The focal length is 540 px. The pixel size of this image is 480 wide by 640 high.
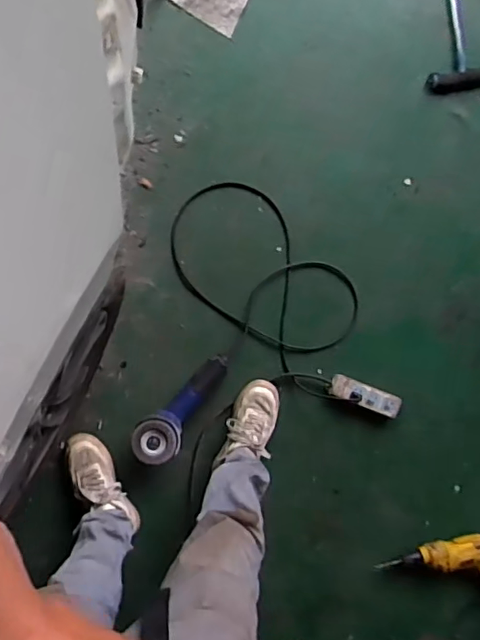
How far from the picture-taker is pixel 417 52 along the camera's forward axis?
4.621 feet

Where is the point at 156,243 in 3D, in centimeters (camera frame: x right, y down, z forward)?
(-19.0, -17.0, 123.5)

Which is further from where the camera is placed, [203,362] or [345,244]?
[345,244]

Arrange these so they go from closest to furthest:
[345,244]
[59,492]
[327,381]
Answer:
[59,492] < [327,381] < [345,244]

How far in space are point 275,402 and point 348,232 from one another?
485 millimetres

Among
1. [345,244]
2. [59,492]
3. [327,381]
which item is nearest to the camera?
[59,492]

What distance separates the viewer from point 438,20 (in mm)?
1446

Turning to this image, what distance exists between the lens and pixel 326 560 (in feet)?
4.108

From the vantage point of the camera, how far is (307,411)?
1.283 meters

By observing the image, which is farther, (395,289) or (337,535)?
(395,289)

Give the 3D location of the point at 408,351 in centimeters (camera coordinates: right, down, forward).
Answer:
(40.8, 8.1, 133.3)

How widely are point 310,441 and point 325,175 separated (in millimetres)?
658

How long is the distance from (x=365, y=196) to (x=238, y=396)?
0.588 meters

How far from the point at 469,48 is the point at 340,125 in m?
0.390

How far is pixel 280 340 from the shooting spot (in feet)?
4.181

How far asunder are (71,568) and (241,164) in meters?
1.001

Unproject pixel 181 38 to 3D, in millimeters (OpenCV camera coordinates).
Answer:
(-136, -633, 1294)

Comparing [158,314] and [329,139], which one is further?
[329,139]

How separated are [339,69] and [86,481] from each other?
3.694 ft

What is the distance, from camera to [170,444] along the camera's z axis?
112.8 cm

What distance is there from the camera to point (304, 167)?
4.566 feet

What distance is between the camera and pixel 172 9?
1281 millimetres

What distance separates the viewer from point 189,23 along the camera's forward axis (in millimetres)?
1287
